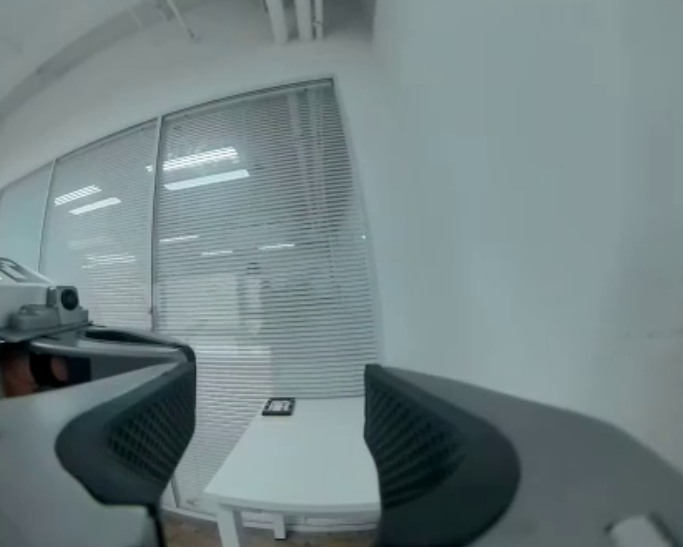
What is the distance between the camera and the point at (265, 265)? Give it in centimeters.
116.7

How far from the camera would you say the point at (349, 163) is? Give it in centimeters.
122.7

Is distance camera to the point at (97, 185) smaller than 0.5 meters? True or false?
false

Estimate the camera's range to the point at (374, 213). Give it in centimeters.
120.0

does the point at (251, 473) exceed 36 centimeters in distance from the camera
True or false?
true

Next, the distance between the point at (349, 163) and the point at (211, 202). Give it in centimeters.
75.8

